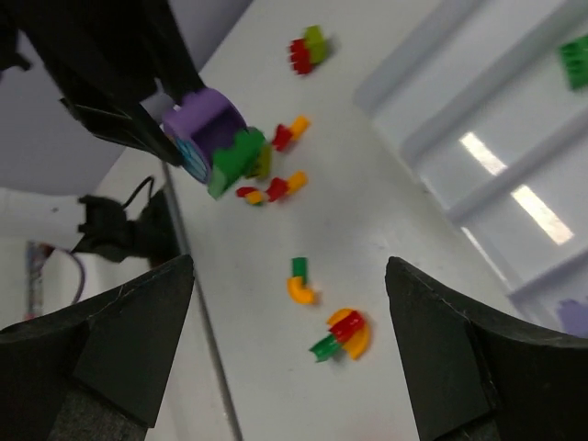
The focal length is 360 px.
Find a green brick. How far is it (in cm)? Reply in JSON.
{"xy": [572, 52], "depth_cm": 27.8}
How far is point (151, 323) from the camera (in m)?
0.108
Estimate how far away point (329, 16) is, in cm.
48.9
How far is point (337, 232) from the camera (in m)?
0.416
